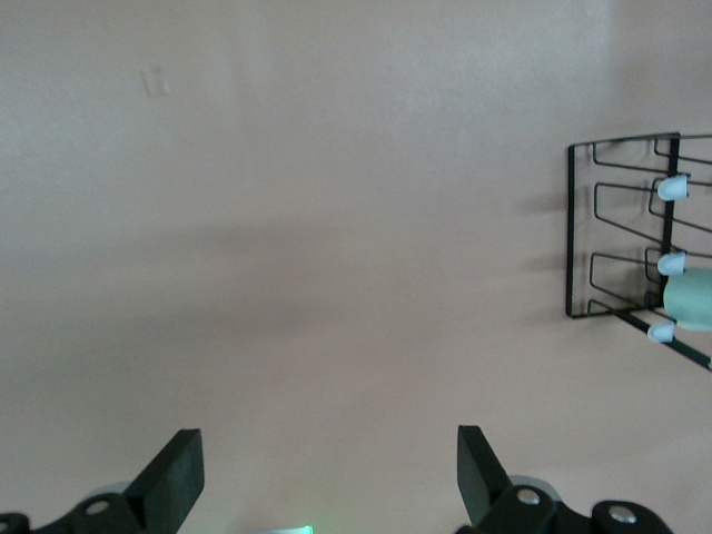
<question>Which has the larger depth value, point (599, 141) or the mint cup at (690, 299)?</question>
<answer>Point (599, 141)</answer>
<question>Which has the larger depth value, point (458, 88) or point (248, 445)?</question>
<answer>Point (248, 445)</answer>
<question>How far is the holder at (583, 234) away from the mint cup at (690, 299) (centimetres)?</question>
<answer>14.3 cm</answer>
